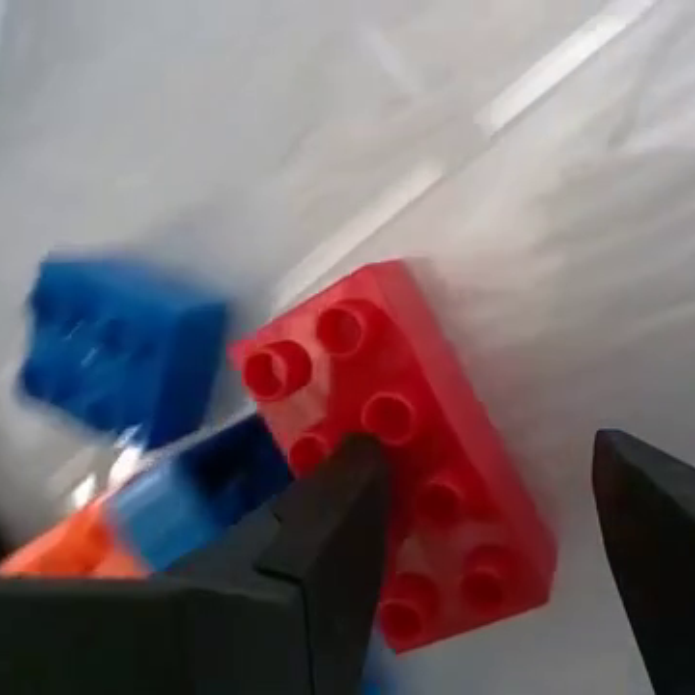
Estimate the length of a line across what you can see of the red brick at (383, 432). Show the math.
Real size ≈ 6.0 cm
Opposite edges: (311, 298), (486, 622)
Size in the image = √((486 − 311)² + (622 − 298)²) = 368 px
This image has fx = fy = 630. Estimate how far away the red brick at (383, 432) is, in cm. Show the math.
Distance = focal length × real size ÷ size in the image = 630 × 6.0 ÷ 368 = 10.3 cm
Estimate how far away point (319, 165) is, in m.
0.115
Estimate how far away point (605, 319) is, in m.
0.107
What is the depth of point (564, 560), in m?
0.117
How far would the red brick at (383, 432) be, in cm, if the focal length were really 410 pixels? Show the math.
Distance = focal length × real size ÷ size in the image = 410 × 6.0 ÷ 368 = 6.7 cm
